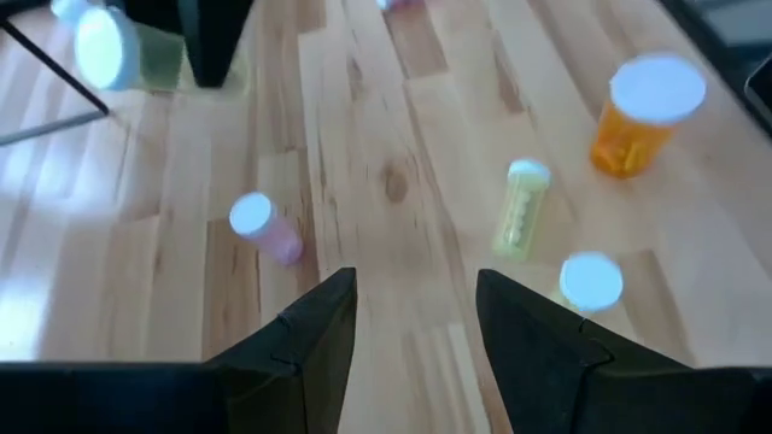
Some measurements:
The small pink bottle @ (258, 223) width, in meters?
roughly 0.023 m
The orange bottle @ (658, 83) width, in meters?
roughly 0.043 m
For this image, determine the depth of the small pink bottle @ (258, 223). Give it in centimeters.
roughly 22.6 cm
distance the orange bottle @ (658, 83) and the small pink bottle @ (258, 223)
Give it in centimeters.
roughly 23.7 cm
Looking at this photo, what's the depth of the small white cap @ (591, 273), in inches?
roughly 7.1 in
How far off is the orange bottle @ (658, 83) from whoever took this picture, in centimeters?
roughly 21.3 cm
